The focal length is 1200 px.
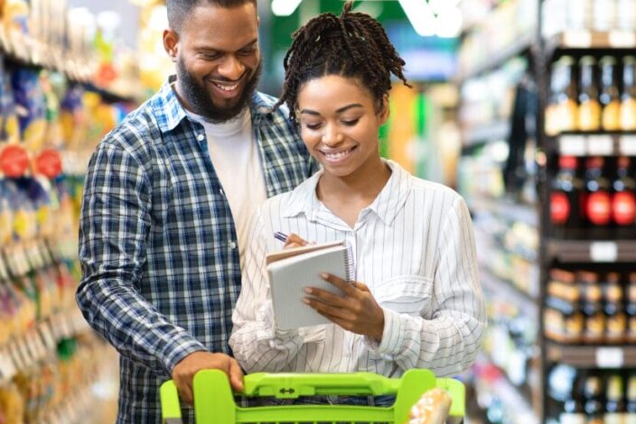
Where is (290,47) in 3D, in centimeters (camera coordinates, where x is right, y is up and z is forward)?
(-5, 29, 214)

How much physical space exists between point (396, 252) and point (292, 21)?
1638 cm

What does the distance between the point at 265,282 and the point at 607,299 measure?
3343mm

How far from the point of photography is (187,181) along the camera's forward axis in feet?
7.78

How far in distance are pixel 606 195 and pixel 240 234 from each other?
3027 mm

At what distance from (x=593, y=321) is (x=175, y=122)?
318 centimetres

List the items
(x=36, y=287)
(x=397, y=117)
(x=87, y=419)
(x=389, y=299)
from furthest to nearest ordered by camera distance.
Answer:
(x=397, y=117), (x=87, y=419), (x=36, y=287), (x=389, y=299)

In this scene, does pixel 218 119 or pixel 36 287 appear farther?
pixel 36 287

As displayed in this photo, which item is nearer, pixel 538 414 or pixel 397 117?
pixel 538 414

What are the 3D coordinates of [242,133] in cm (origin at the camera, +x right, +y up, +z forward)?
(-16, 17, 253)

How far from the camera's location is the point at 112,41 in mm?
6232

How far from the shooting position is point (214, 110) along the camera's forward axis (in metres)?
2.35

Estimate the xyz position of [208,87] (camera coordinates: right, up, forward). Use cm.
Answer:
(-21, 24, 231)

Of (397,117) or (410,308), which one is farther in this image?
(397,117)

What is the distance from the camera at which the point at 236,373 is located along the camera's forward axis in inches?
72.5

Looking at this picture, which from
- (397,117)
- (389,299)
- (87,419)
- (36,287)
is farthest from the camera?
(397,117)

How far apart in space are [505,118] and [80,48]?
265cm

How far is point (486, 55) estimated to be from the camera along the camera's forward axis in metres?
7.56

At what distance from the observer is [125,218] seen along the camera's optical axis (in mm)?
2270

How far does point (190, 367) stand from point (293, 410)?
0.18 m

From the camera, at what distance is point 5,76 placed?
417cm

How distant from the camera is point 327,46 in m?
2.05

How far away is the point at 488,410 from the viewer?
7.42m
